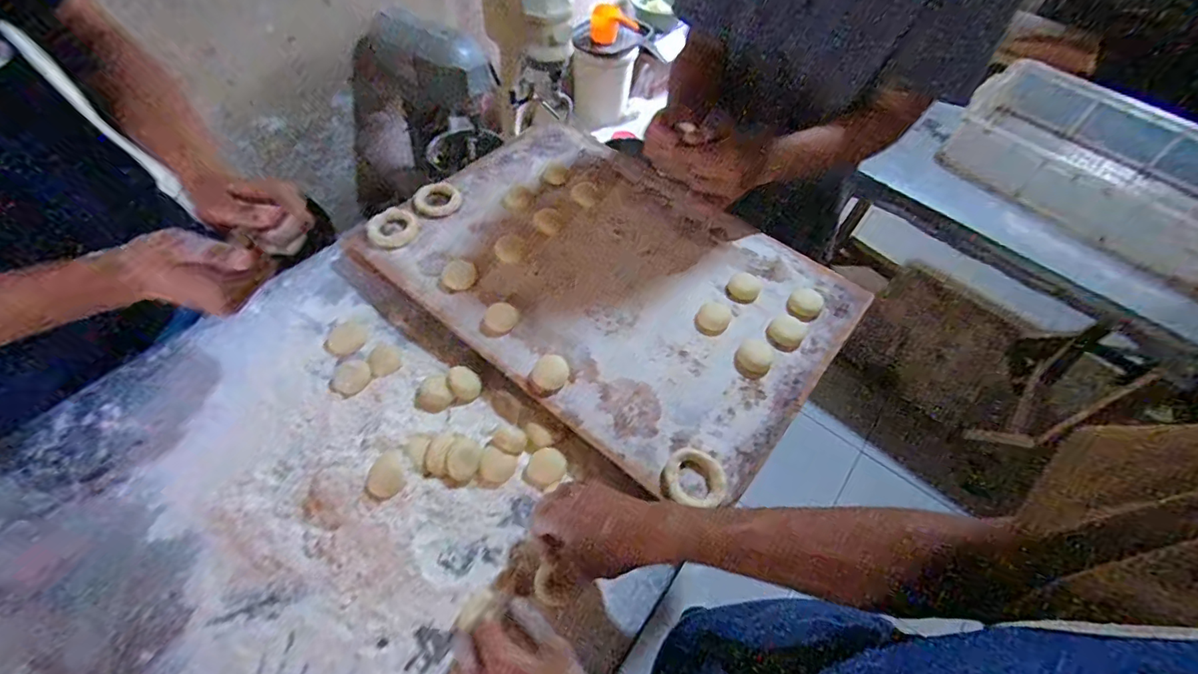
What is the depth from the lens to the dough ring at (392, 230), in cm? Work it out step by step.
Edge pixels: (365, 228), (419, 228)
Real size across the view ~ 7.6 cm
Apparent size = 419 - 365 = 54 px
Focal length ~ 510 px
Depth = focal length * real size / apparent size = 510 * 7.6 / 54 = 71.8 cm
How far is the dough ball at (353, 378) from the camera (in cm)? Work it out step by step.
Edge pixels: (332, 377), (372, 377)
Real size across the view ~ 4.8 cm
Apparent size = 372 - 332 = 40 px
Depth = focal length * real size / apparent size = 510 * 4.8 / 40 = 61.2 cm
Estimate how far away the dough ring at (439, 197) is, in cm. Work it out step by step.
Edge pixels: (411, 199), (462, 199)
Real size across the view ~ 7.5 cm
Apparent size = 462 - 411 = 51 px
Depth = focal length * real size / apparent size = 510 * 7.5 / 51 = 75.0 cm
